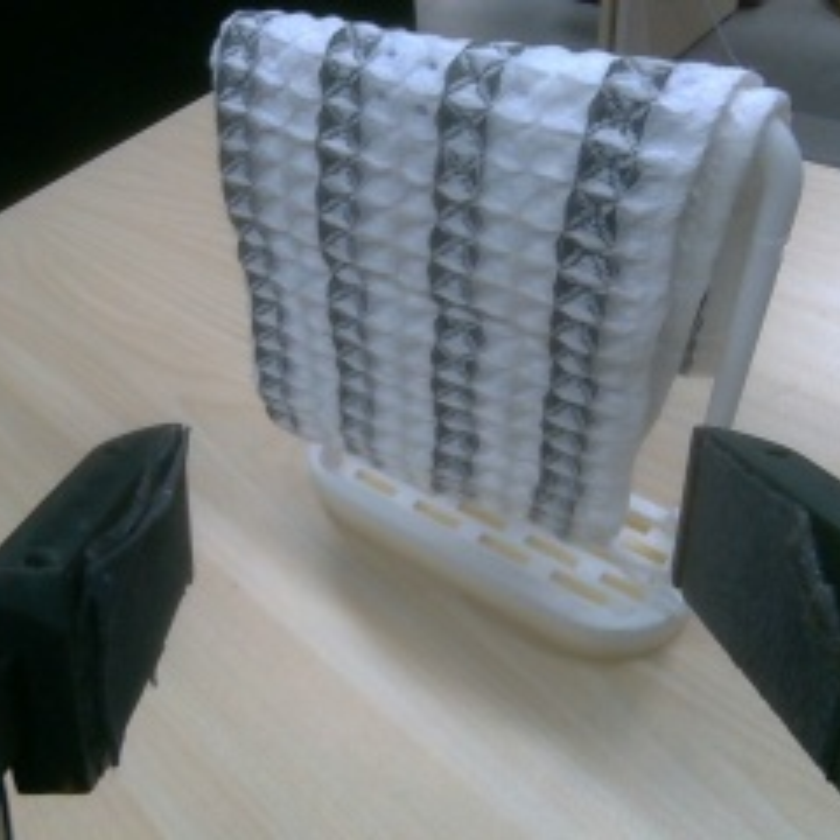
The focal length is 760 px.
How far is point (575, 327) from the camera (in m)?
0.188
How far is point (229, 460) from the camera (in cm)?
36.5
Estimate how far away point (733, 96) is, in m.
0.147
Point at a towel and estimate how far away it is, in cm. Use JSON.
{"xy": [481, 187], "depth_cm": 17.7}
